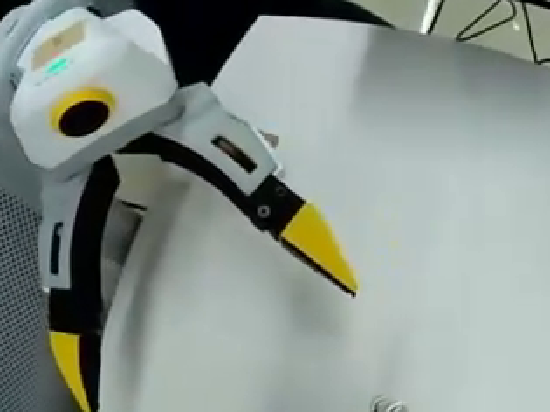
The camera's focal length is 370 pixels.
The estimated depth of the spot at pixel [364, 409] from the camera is 19.3 cm.
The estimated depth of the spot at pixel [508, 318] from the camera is 20.4 cm.
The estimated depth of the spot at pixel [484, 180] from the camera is 26.0 cm.
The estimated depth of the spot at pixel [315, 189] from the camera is 27.7 cm.
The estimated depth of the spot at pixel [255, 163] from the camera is 19.1 cm.
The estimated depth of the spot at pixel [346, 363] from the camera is 21.0 cm.
